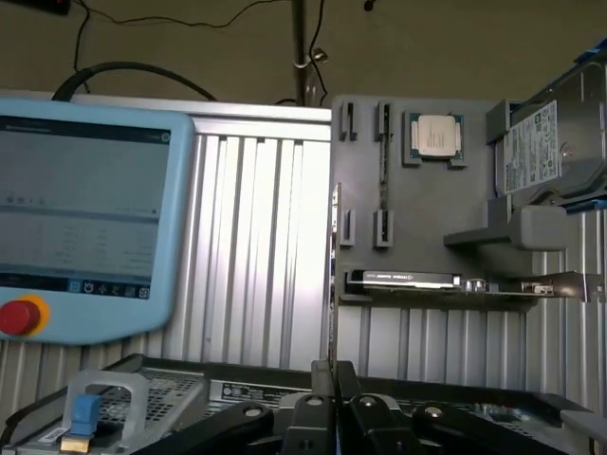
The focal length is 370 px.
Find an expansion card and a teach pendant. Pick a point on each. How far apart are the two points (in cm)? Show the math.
Expansion card: pixel (446, 282), depth: about 29.5 cm
Teach pendant: pixel (85, 228), depth: about 35.1 cm
Difference in the image plane: about 32.2 cm
Depth difference = 35.1 - 29.5 = 5.6 cm
Distance = sqrt(difference in the image plane^2 + depth difference^2) = sqrt(32.2^2 + 5.6^2) = 32.7 cm
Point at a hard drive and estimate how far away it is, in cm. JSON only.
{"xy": [545, 141], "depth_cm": 29.6}
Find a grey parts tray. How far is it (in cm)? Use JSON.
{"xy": [418, 218], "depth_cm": 37.7}
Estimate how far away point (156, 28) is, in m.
1.316
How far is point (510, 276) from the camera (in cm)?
37.0
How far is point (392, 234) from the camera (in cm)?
35.6
